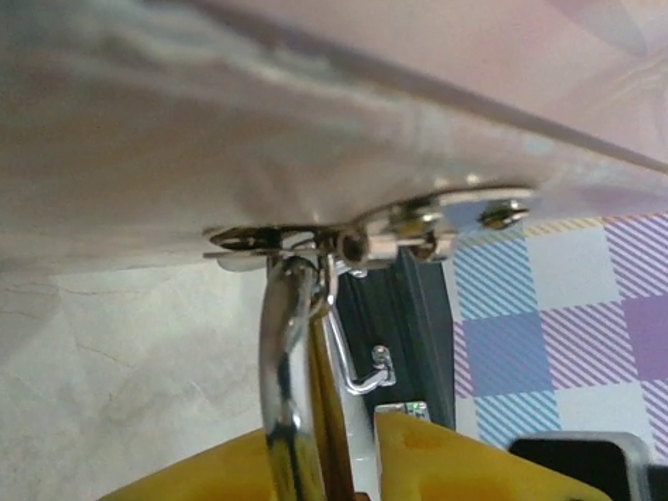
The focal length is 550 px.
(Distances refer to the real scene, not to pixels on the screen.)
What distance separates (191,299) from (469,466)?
17.5 centimetres

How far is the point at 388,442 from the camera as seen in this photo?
78mm

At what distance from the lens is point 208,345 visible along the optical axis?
236 millimetres

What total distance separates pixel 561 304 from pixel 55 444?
0.583m

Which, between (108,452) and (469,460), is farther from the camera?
(108,452)

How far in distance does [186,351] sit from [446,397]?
280 millimetres

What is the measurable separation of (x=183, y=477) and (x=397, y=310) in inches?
13.35

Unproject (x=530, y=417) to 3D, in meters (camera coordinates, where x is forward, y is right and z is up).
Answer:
(0.612, 0.217, -0.183)

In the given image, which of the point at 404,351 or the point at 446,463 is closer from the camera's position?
the point at 446,463

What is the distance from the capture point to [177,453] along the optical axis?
20.4cm

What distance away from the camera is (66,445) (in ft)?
0.508

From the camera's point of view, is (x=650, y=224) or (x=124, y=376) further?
(x=650, y=224)

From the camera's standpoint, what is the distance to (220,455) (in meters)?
0.075

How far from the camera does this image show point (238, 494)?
0.073 m

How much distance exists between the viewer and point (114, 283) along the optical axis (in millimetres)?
184

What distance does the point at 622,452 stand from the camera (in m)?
0.177

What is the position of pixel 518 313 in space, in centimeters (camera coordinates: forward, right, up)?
(64.0, 21.3, -7.2)
